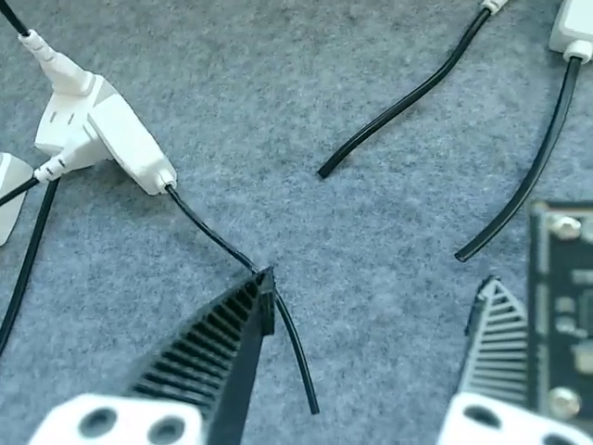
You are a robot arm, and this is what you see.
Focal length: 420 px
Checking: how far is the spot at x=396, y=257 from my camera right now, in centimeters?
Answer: approx. 20.2 centimeters
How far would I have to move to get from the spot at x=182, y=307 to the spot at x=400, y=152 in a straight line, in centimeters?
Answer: approx. 13.8 centimeters
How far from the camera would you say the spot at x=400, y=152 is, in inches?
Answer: approx. 8.8 inches
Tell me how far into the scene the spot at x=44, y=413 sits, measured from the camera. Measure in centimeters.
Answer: approx. 19.5 centimeters
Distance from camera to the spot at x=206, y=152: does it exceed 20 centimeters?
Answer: yes
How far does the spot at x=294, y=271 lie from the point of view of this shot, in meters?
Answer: approx. 0.205 meters
